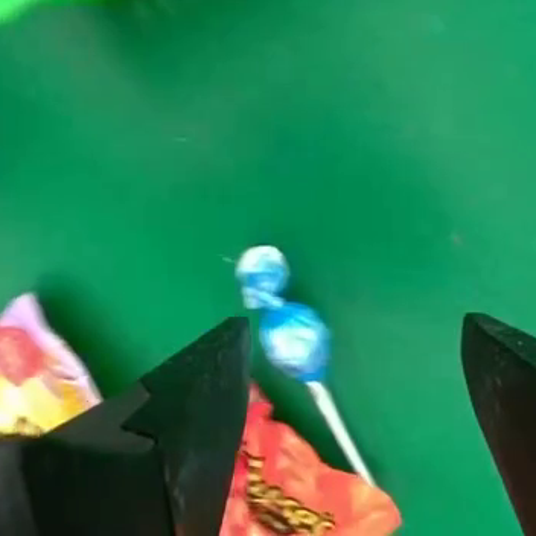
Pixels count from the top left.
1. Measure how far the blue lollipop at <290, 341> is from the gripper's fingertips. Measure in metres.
0.038m
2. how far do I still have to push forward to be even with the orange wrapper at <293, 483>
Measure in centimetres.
2.2cm
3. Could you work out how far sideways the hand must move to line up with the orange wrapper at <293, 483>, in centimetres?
1.4cm to the left
